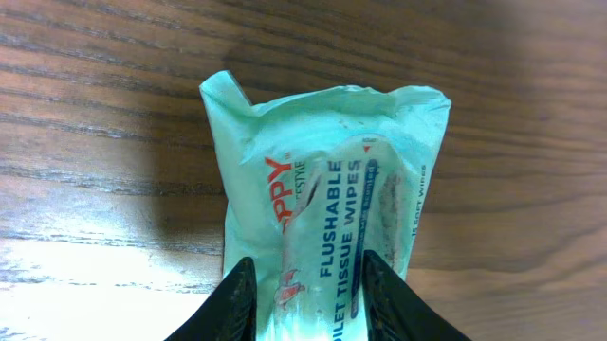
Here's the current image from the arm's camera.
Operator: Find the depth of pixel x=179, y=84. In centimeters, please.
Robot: 9.8 centimeters
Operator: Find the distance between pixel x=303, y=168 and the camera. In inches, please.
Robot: 3.4 inches
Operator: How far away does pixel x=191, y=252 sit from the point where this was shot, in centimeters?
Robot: 10.7 centimeters
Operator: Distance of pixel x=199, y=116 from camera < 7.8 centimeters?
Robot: no
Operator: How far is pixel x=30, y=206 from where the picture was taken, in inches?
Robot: 3.5 inches
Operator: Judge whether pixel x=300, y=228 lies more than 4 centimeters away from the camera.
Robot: yes
